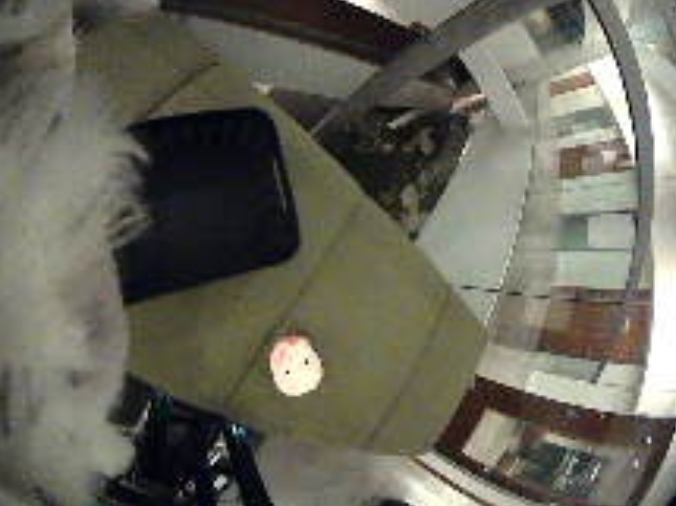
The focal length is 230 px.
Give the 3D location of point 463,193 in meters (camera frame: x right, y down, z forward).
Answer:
(2.195, -1.016, 3.740)

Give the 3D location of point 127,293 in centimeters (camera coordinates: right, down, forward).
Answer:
(-37.3, 7.8, 32.3)

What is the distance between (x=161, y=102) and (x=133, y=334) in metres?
0.529

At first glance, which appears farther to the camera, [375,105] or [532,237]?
[375,105]

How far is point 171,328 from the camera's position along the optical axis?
1.408ft

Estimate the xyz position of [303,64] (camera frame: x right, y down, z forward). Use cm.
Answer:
(-64.9, -366.8, 373.5)

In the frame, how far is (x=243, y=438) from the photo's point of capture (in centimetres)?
54.2

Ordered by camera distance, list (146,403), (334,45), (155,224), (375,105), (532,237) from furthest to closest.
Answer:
1. (375,105)
2. (334,45)
3. (532,237)
4. (146,403)
5. (155,224)

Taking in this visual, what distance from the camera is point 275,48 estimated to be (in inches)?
127.54

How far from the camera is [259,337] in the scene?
0.532 m

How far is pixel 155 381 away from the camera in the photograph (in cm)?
40.9

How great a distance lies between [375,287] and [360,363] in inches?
9.40

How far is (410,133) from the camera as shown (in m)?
5.714

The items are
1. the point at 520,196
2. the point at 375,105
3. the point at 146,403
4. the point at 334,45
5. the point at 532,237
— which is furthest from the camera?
the point at 375,105

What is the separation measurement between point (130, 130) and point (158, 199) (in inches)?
6.24

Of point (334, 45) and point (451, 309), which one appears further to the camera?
point (334, 45)

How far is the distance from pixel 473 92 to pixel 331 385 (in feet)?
24.134

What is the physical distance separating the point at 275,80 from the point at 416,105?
3.679m

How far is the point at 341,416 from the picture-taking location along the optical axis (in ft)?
2.181

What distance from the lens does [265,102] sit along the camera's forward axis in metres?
0.518

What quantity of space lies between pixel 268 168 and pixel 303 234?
181mm

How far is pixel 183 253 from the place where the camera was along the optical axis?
433 mm

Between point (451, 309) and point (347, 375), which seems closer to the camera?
point (347, 375)
